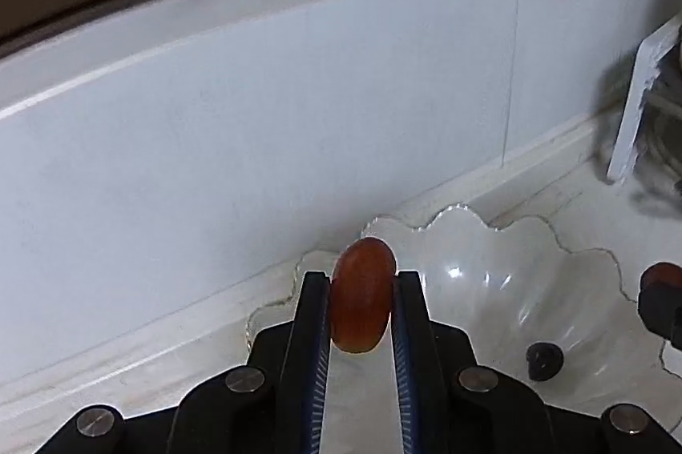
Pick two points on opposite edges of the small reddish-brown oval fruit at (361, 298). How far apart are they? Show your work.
True span ≈ 3.0 cm
Edges: (355, 353), (368, 237)
Span in the image = √((368 - 355)² + (353 - 237)²) = 117 px
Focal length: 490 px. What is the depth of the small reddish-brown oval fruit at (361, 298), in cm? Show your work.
Depth = focal length · true span / span in the image = 490 · 3.0 / 117 = 12.6 cm
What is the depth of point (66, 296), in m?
0.27
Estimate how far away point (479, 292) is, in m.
0.36
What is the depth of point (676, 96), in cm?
37.9
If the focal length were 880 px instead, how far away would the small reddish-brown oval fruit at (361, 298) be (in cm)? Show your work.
Depth = focal length · true span / span in the image = 880 · 3.0 / 117 = 22.6 cm
